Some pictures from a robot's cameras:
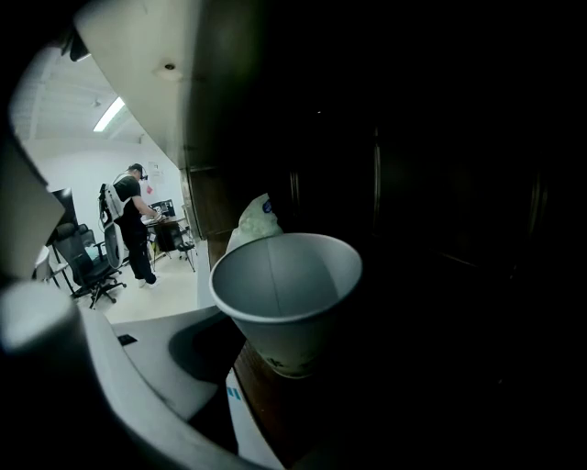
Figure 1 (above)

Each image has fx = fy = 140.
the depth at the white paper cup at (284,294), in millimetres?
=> 98mm
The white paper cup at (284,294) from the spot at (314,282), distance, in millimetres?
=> 24mm
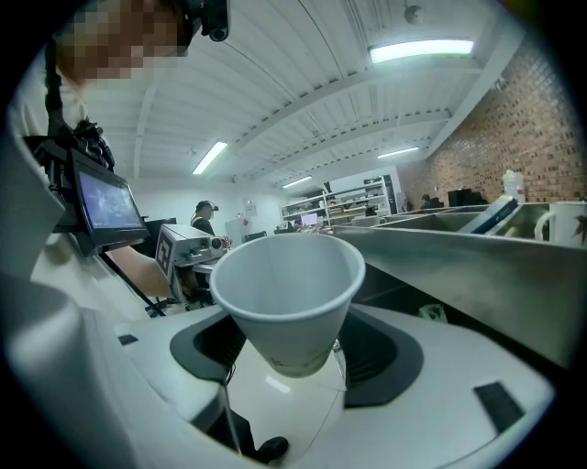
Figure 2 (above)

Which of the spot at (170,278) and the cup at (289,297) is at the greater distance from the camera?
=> The spot at (170,278)
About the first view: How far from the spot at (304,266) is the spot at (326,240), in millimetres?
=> 24mm
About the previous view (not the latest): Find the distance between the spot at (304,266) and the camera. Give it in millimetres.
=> 96mm
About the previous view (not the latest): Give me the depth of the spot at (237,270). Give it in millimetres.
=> 81mm
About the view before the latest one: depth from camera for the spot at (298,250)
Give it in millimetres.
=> 96mm
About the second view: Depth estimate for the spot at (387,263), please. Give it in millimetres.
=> 204mm
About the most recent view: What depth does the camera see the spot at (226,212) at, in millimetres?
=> 3399mm
